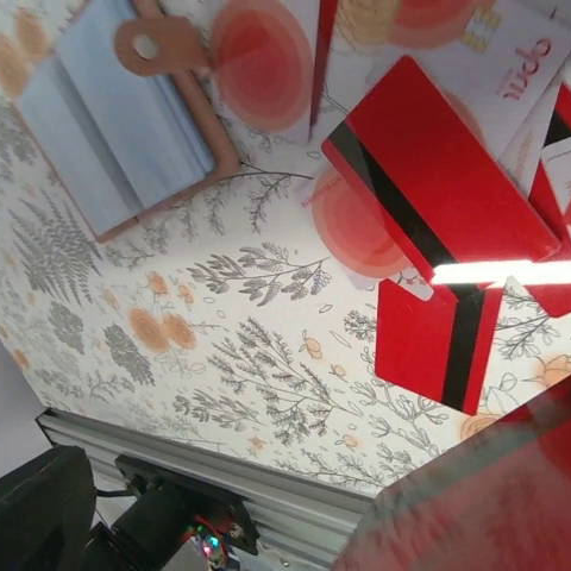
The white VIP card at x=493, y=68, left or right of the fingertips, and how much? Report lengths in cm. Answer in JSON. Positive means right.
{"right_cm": 5.6}
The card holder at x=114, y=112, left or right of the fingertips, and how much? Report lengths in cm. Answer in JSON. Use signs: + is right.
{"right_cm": -10.4}
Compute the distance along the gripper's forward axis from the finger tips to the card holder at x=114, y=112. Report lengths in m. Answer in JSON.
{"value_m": 0.203}
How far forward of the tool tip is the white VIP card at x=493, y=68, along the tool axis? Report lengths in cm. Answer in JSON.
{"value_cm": 10.6}
